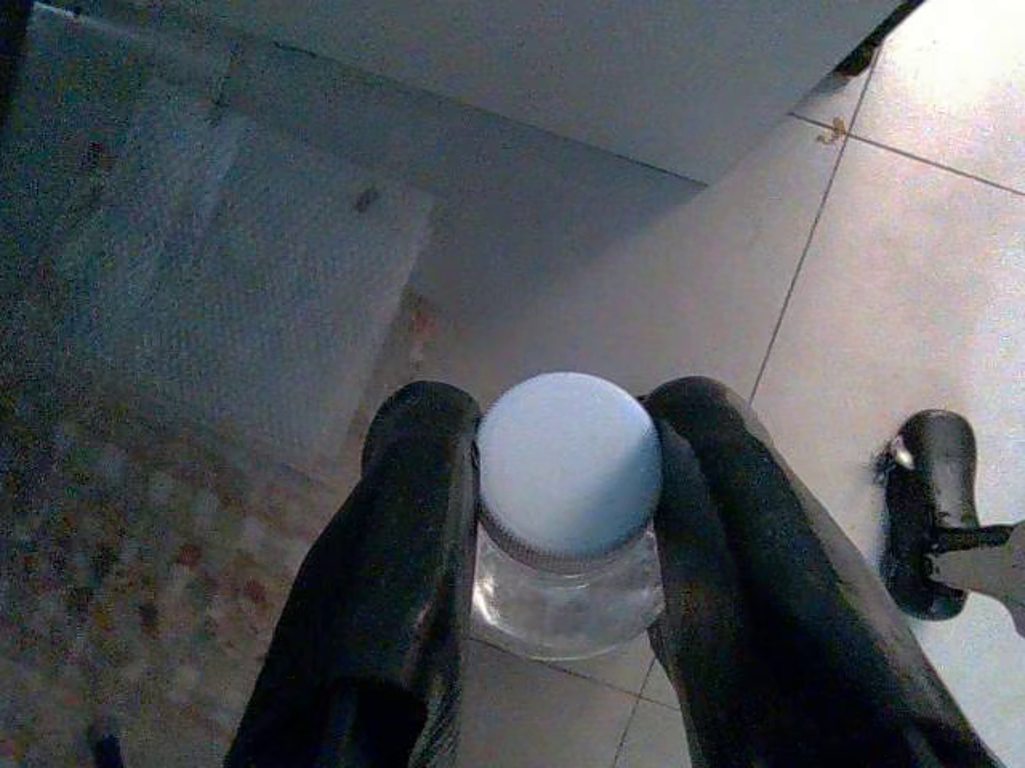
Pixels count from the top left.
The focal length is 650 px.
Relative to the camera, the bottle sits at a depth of nine centimetres.
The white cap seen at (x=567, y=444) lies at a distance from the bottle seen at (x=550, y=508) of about one centimetre.
